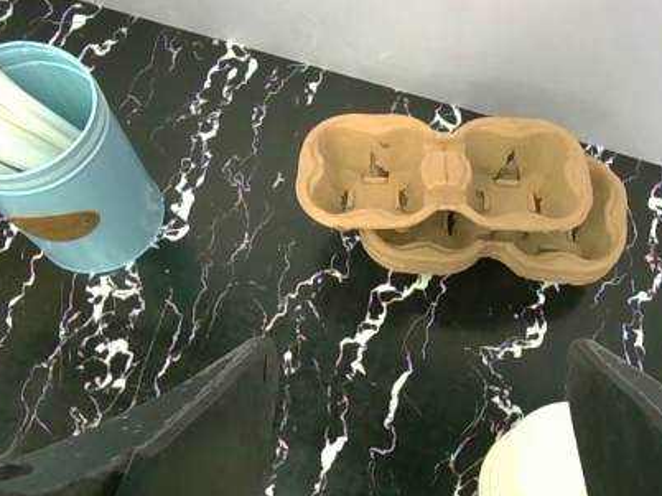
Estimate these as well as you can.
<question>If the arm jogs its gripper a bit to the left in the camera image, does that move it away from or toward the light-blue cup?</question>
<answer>Toward.</answer>
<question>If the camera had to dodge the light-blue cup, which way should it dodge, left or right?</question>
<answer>Right.</answer>
